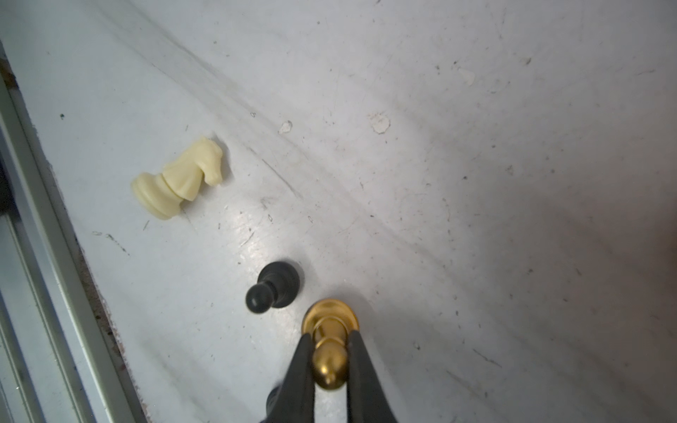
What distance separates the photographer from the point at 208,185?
12.8 cm

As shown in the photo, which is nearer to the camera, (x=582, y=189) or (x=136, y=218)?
(x=582, y=189)

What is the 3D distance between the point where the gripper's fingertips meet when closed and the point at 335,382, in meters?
0.021

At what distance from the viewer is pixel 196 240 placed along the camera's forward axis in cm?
12.7

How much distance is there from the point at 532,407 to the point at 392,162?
0.392 feet

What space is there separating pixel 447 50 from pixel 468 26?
0.015m

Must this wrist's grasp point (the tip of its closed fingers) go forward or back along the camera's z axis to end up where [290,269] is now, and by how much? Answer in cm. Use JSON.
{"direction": "forward", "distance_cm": 1.9}

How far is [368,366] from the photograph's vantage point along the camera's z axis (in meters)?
0.075

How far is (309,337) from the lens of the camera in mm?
89

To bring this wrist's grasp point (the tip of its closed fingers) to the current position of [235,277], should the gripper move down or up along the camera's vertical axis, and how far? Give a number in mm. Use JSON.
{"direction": "up", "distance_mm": 18}

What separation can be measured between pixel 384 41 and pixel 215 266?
5.49 inches

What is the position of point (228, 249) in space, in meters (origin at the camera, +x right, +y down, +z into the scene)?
(-0.053, 0.019, 0.124)

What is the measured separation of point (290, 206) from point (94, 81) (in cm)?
13.9

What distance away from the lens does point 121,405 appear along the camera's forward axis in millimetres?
130

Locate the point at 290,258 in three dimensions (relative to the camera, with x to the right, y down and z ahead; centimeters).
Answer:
(-2.0, 2.2, 12.0)

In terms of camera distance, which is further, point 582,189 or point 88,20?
point 88,20

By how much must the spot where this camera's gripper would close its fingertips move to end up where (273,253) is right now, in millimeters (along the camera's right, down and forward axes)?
(-29, -31, 26)

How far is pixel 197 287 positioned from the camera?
12.5cm

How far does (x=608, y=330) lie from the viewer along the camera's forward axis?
103 mm

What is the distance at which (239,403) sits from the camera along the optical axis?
11.9 cm

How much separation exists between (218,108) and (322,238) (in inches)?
3.42

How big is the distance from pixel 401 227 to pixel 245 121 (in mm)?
96

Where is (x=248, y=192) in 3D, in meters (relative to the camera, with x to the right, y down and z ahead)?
(-0.042, -0.009, 0.125)

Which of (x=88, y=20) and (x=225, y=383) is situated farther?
(x=88, y=20)

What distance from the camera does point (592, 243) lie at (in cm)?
10.6
